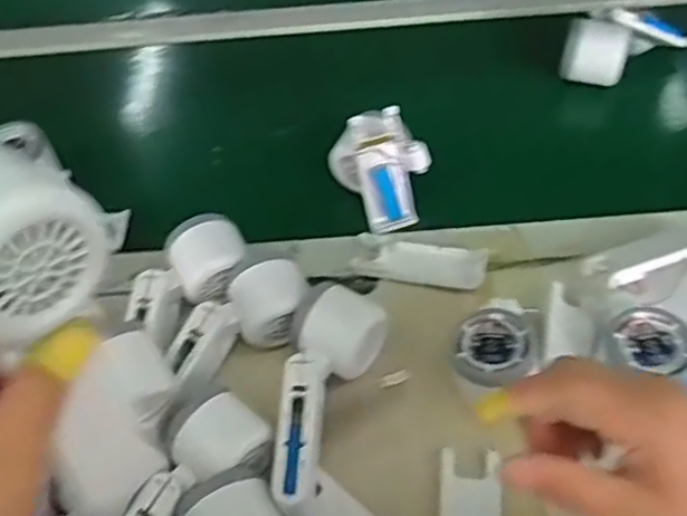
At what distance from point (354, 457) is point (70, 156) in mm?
1332

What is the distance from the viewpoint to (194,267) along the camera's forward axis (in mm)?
525

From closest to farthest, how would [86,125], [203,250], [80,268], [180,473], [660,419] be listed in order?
[80,268]
[660,419]
[180,473]
[203,250]
[86,125]

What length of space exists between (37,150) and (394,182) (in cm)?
32.4

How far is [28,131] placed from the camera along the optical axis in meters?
0.618

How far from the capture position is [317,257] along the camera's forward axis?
589mm

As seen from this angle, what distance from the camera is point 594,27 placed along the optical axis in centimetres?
64.9

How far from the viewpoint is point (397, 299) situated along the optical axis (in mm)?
546

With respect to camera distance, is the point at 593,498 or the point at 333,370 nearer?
the point at 593,498

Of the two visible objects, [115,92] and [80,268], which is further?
[115,92]

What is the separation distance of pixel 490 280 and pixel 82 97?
127.8 cm

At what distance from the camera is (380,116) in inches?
22.18

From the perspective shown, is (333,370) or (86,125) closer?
(333,370)

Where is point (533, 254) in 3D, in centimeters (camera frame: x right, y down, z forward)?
(15.8, -0.3, 57.3)

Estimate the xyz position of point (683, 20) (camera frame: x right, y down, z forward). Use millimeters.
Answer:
(440, -308, 893)

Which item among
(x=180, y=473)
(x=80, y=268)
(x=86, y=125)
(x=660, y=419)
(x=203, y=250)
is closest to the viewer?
(x=80, y=268)

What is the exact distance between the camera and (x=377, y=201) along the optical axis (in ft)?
1.915

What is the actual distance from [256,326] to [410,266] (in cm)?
13.6

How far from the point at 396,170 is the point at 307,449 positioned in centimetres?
24.8

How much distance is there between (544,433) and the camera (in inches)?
12.41

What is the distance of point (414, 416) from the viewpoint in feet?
1.602

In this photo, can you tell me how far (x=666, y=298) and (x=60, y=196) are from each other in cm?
44.2

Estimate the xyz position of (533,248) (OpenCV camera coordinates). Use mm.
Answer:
(158, -8, 573)
